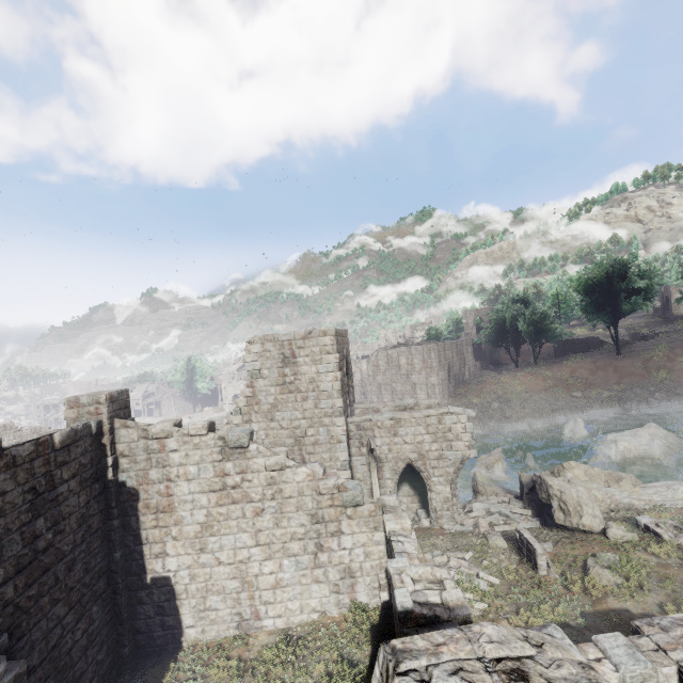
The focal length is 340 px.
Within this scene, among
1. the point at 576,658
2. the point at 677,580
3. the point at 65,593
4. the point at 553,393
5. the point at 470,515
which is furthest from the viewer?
the point at 553,393

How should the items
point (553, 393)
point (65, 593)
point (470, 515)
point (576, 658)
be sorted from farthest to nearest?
point (553, 393) → point (470, 515) → point (65, 593) → point (576, 658)

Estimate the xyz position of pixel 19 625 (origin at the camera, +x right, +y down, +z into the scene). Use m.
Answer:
(-7.29, 6.44, 7.74)

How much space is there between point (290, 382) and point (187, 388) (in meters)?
66.3

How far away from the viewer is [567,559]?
1184 centimetres

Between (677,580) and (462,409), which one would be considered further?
(462,409)

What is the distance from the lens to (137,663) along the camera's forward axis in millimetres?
10781

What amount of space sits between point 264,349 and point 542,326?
4457cm

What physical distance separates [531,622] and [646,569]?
14.9ft

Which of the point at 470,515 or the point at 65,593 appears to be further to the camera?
the point at 470,515

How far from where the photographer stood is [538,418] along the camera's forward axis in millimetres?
35625

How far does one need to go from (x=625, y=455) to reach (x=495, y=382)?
19.7 m

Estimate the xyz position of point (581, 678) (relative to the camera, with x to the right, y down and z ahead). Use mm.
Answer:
(1674, 2353, 2387)

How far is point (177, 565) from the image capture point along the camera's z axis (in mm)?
11078

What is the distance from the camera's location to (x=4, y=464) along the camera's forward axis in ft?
25.6

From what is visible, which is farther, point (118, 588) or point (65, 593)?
point (118, 588)

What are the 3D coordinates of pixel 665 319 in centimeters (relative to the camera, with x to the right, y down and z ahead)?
(6343, -428, 6688)

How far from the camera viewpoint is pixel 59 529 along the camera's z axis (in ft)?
29.7

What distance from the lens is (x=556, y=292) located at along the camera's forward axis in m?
77.8

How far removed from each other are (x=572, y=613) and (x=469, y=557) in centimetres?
341

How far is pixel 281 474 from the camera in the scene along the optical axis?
1127 centimetres

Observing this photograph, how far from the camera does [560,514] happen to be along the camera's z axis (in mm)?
13359

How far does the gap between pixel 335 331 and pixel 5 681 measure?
13.3 metres
